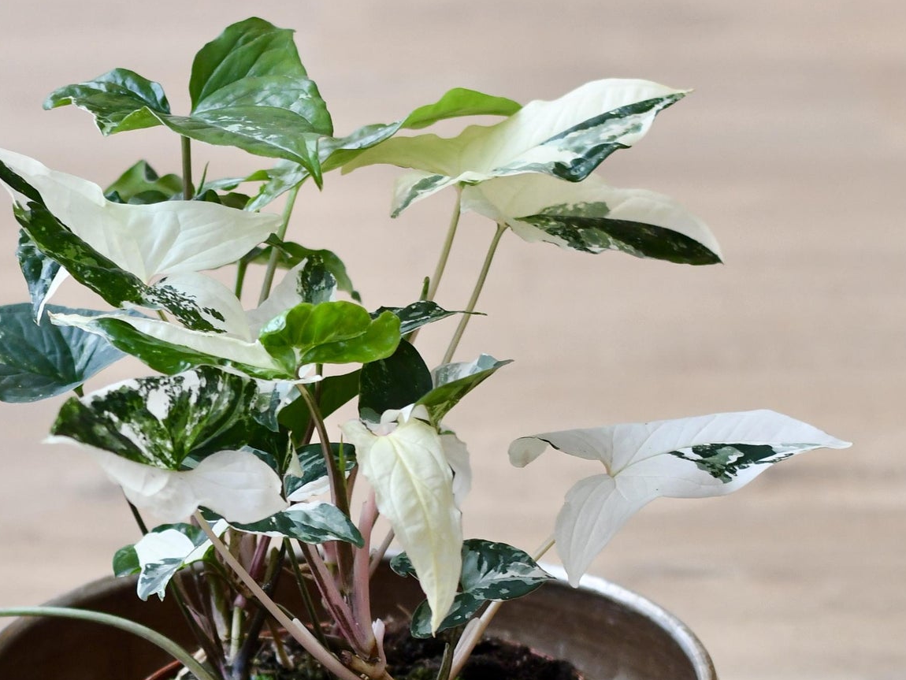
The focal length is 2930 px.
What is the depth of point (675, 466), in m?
0.73
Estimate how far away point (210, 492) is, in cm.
70.9
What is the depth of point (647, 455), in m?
0.74
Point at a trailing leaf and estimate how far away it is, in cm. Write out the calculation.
Pixel: (659, 467)
Opposite edges: (566, 496), (842, 439)
Apparent span = sqrt((842 - 566)^2 + (496 - 439)^2) = 282 px
Real span ≈ 7.1 cm
Distance = focal length * real span / apparent span = 2930 * 7.1 / 282 = 73.8 cm
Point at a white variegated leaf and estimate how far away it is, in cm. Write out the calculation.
Pixel: (534, 137)
Opposite edges: (347, 169), (684, 92)
Apparent span = sqrt((684 - 347)^2 + (169 - 92)^2) = 346 px
Real span ≈ 8.5 cm
Distance = focal length * real span / apparent span = 2930 * 8.5 / 346 = 72.0 cm
